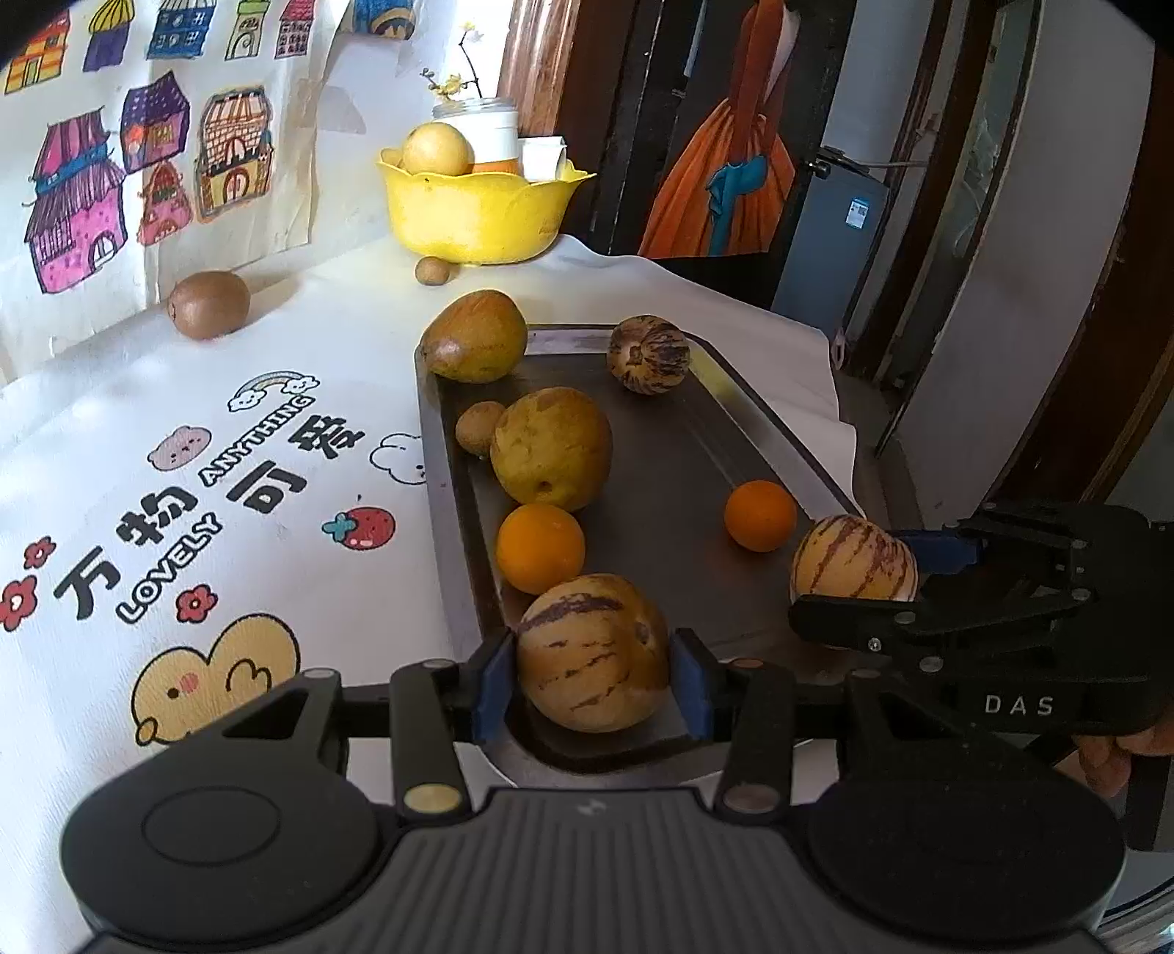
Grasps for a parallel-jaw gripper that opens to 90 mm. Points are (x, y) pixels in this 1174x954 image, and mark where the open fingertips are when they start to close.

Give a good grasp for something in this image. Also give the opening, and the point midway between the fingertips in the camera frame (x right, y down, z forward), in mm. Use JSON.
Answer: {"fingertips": [[700, 505], [801, 559]], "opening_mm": 55, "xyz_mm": [74, 12, 247]}

